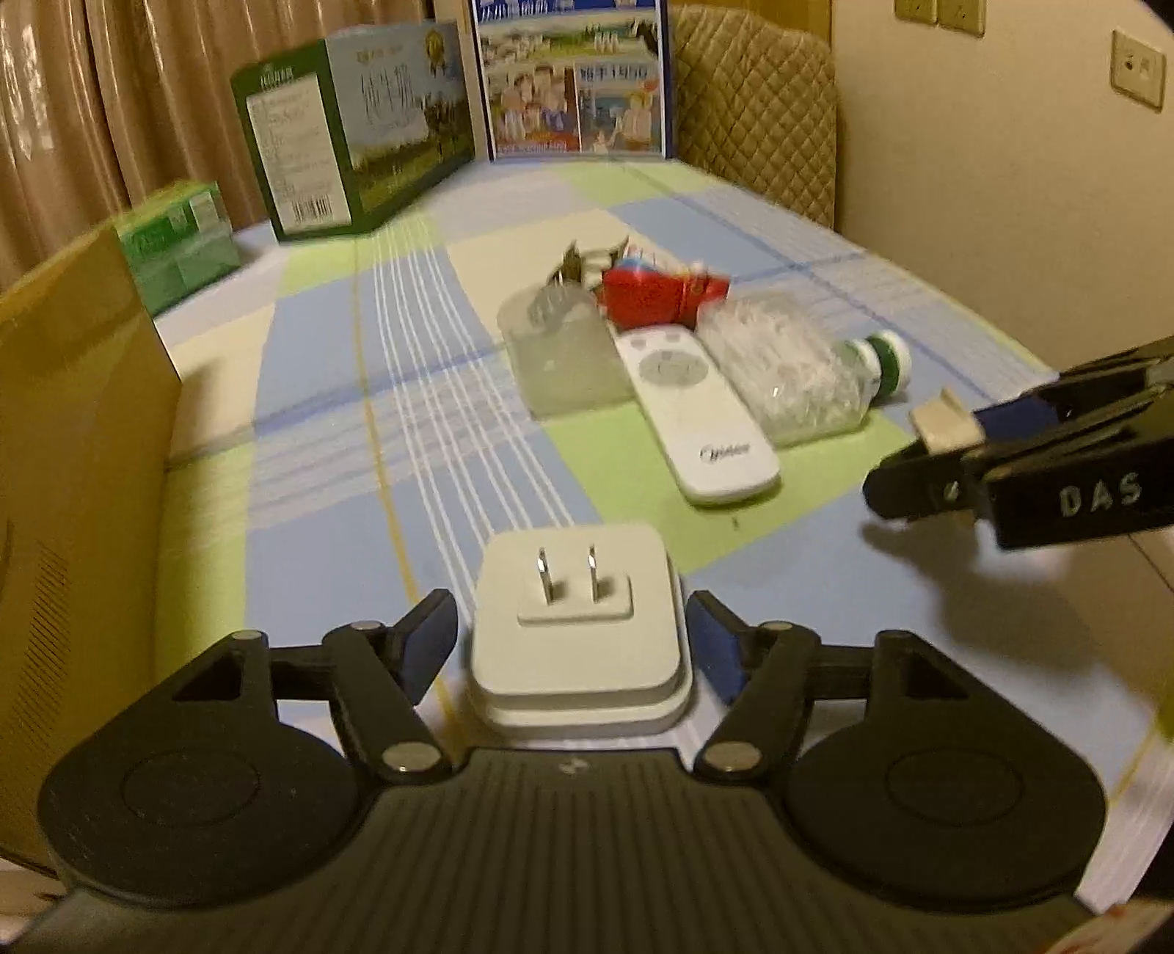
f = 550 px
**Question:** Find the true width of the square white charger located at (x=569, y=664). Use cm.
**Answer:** ~5.5 cm

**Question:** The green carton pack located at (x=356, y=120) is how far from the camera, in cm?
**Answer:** ~39.6 cm

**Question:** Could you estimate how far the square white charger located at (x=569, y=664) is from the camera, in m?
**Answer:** ~0.129 m

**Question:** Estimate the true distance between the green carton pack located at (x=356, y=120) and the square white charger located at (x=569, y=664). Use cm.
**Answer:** ~48.9 cm

